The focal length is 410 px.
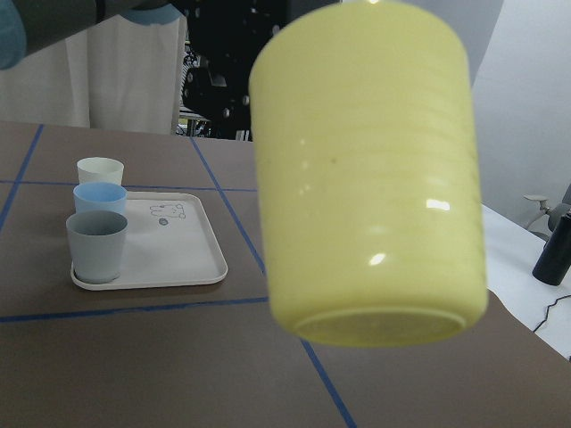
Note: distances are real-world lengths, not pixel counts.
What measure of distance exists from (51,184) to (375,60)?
2.803 feet

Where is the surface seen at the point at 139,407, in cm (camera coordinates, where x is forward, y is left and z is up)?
(41.8, 14.9, -19.7)

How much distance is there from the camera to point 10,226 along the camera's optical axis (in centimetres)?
65.9

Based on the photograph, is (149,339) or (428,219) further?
(149,339)

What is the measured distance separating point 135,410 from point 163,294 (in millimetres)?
188

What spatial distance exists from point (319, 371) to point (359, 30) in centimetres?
46.5

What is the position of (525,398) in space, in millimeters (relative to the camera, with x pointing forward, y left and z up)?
(538, -312, -243)

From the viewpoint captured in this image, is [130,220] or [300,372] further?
[130,220]

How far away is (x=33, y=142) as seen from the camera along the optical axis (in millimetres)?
991

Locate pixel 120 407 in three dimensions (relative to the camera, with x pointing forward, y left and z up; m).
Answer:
(0.414, 0.167, -0.196)

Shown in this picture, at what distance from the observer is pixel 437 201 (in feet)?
0.377

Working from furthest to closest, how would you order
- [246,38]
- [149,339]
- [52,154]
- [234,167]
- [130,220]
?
[234,167]
[52,154]
[130,220]
[149,339]
[246,38]

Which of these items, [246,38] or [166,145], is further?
[166,145]

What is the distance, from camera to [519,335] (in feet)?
2.173

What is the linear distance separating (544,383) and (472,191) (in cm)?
58.8

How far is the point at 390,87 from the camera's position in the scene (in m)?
0.117

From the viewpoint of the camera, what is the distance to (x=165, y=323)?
1.752 feet

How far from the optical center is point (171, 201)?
33.31 inches

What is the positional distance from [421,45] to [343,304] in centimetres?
7.9

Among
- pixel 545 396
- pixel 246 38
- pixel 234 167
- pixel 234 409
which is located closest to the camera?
pixel 246 38

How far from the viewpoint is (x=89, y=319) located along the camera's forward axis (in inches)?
20.17

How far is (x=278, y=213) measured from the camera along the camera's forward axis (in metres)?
0.128

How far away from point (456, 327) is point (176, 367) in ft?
1.361
